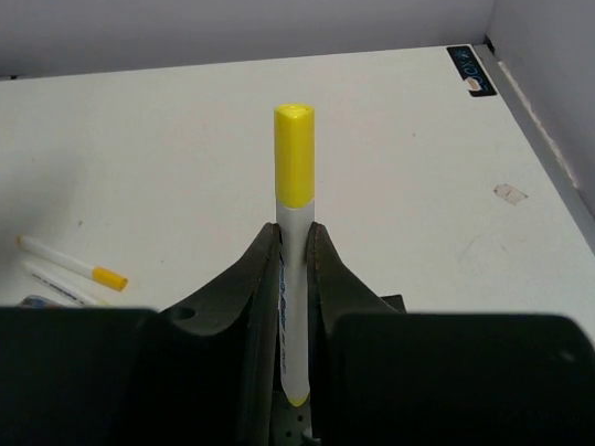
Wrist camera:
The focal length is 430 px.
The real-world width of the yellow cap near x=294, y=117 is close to 0.01 meters.
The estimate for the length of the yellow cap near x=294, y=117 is 0.03 meters.
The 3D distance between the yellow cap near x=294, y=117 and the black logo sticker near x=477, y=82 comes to 0.50 meters.
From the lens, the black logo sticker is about 0.56 meters away.
